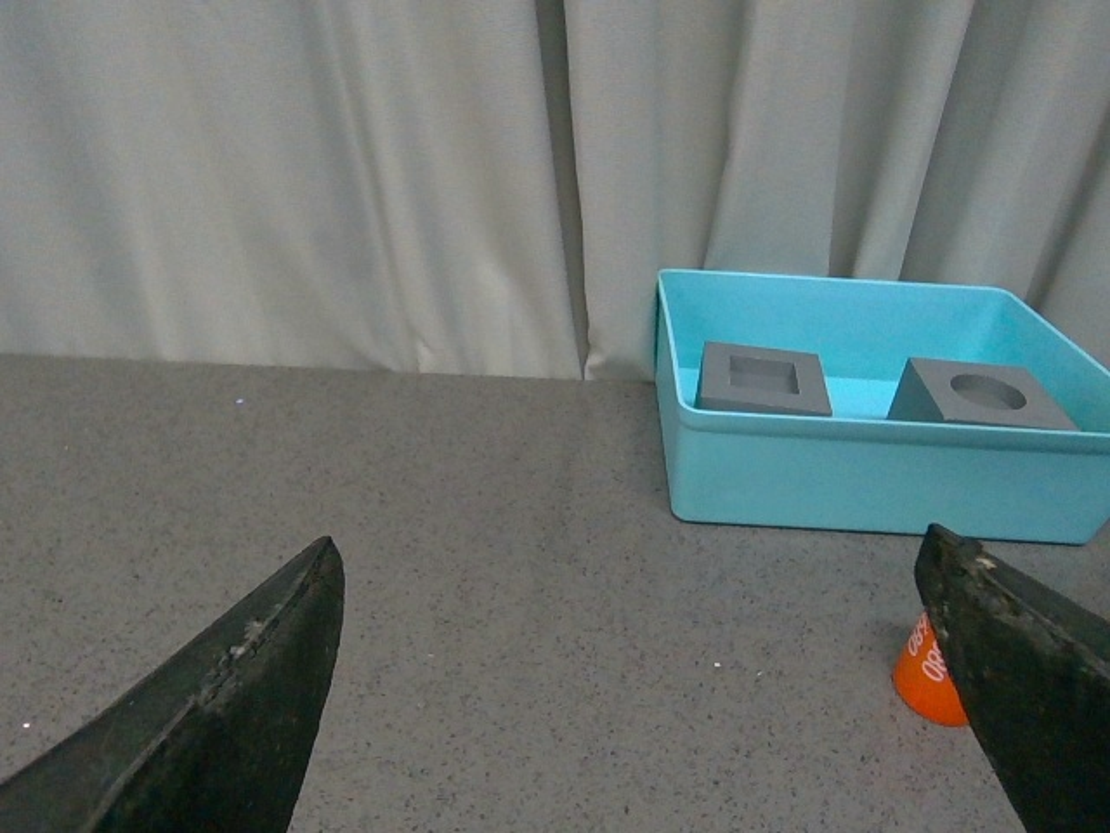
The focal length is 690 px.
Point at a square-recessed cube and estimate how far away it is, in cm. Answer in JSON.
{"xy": [757, 380], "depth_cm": 52.9}
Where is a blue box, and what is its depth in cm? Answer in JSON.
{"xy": [850, 469], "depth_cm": 46.0}
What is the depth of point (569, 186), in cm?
58.7
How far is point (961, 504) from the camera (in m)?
0.473
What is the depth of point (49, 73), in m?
0.548
